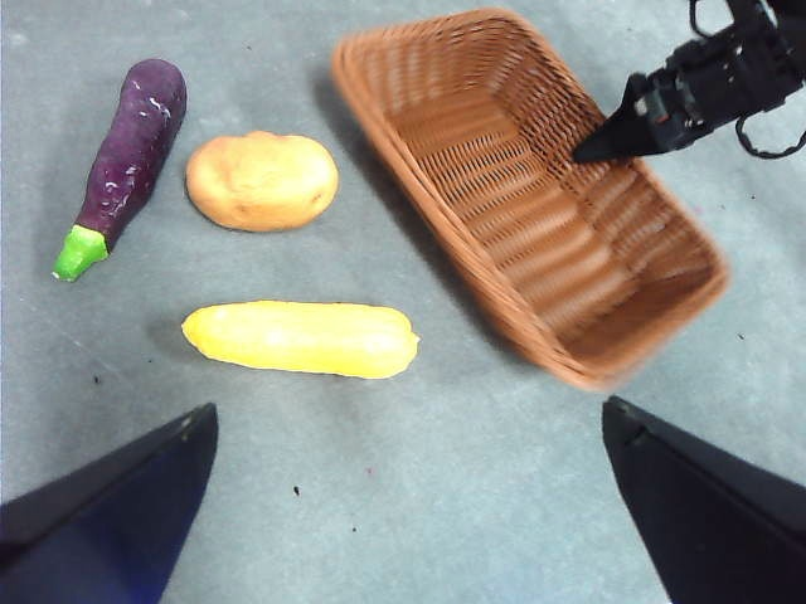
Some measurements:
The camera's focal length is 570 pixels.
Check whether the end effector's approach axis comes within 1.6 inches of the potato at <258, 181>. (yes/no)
no
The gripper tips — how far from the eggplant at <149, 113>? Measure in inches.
12.6 inches
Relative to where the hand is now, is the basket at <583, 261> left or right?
right
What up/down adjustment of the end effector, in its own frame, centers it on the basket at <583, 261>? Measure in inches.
2.2 inches down
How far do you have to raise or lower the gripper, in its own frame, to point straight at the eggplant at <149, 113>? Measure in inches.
2.2 inches up
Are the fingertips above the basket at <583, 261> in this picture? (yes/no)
no
